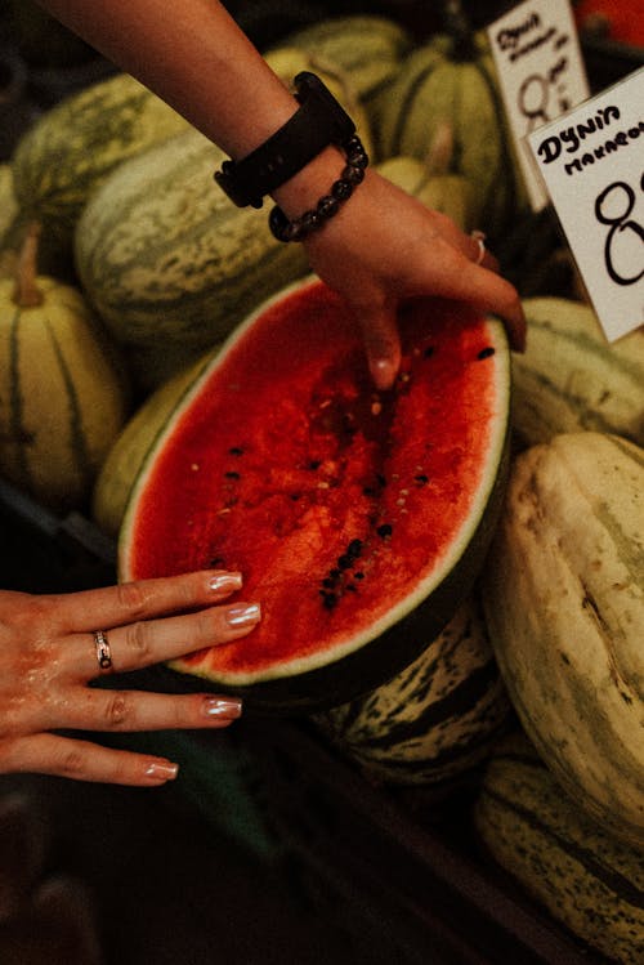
The actual length of the black wristwatch at (289, 144) is close to 0.062 meters.
Width-wise, the watermelon half at (329, 495) comes in at 0.203 meters.
The image puts the black wristwatch at (289, 144) at a depth of 0.546 meters.
